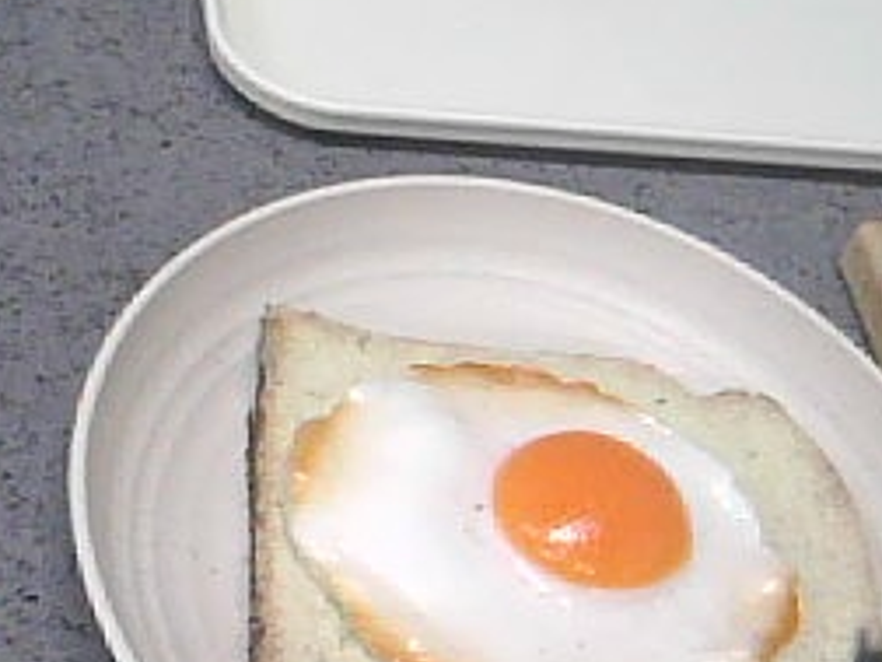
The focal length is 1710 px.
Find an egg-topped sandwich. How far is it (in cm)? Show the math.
Location: (540, 569)
Edge pixels: (252, 538), (871, 568)
Span in pixels = sqrt((871 - 252)^2 + (568 - 538)^2) = 620 px
True span: about 13.4 cm
Distance = focal length * true span / span in pixels = 1710 * 13.4 / 620 = 37.0 cm
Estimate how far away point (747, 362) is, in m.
0.408
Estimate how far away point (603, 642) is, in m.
0.336
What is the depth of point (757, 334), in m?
0.408
